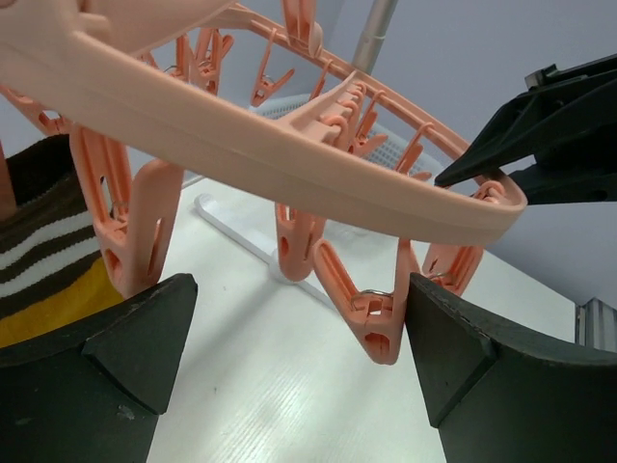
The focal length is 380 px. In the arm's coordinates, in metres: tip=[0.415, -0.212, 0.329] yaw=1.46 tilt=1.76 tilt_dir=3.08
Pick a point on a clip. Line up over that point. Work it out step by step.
Clip: pixel (135, 227)
Spot straight below the gripper: below the image
Offset right in the image ≈ -0.055 m
Offset up in the image ≈ -0.018 m, ignoring height (the point only appears above the landing spot because of the viewpoint)
Image right, in the arm's axes = (cos(yaw), sin(yaw)) = (cos(1.46), sin(1.46)) = (0.111, 0.994)
Image up, in the arm's axes = (-sin(yaw), cos(yaw)) = (-0.994, 0.111)
Move = offset right × image right + offset up × image up = -0.055 × (0.111, 0.994) + (-0.018) × (-0.994, 0.111) = (0.012, -0.057) m
Goal = tip + move = (0.415, -0.212) + (0.012, -0.057) = (0.427, -0.269) m
Length of the move = √(0.012² + (-0.057)²) = 0.058 m
Lined up before moving (within 0.02 m)? 0.058 ≥ 0.02, so no
